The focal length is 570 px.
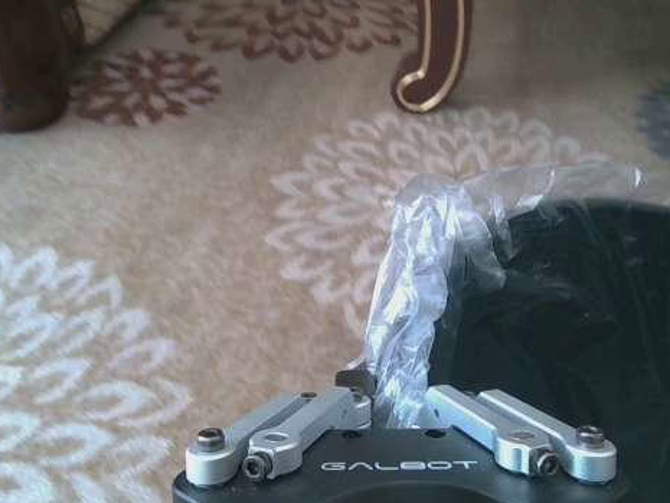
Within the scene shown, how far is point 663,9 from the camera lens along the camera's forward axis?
1.039 m

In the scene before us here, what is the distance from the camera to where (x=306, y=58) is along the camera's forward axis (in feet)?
2.901

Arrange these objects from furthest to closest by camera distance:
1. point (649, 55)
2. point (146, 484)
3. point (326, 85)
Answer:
point (649, 55), point (326, 85), point (146, 484)

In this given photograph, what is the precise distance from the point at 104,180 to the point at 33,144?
0.129 meters

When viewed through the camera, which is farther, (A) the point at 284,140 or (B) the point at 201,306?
(A) the point at 284,140

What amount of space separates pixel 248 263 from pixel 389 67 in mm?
447

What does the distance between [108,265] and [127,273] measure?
0.024m

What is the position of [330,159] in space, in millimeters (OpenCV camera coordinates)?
(-5, -114, 705)

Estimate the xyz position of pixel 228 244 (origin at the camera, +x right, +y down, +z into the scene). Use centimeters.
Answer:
(-11.2, -0.7, 60.3)

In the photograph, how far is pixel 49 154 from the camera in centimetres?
70.5

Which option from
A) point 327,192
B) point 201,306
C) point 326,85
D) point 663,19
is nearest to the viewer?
point 201,306

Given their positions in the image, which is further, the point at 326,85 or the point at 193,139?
the point at 326,85

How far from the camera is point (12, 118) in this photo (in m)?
0.713

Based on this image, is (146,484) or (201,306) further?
(201,306)

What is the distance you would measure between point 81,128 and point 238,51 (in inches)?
11.13

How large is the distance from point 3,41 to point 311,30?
0.477 meters

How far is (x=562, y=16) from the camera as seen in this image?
1.006 m

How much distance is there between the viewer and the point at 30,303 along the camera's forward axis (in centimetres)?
54.3

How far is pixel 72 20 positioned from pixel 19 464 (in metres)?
0.573

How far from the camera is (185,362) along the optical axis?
50.0 centimetres

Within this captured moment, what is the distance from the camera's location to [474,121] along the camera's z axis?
767 mm

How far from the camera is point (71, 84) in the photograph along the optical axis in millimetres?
822

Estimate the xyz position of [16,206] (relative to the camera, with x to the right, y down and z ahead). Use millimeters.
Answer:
(-354, -50, 637)
